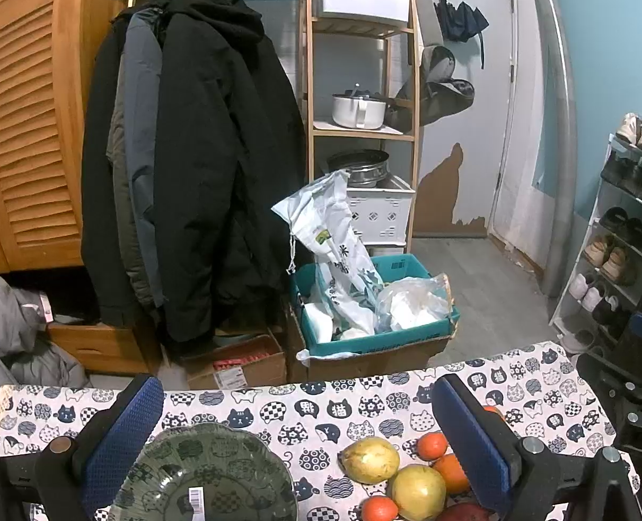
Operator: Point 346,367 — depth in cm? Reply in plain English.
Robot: Estimated at 65.5cm.
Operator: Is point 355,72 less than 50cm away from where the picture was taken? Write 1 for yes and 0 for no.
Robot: 0
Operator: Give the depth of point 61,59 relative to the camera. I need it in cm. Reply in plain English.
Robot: Its depth is about 41.3cm.
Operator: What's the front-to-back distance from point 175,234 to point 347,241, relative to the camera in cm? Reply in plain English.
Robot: Point 347,241 is 22.8cm farther back.
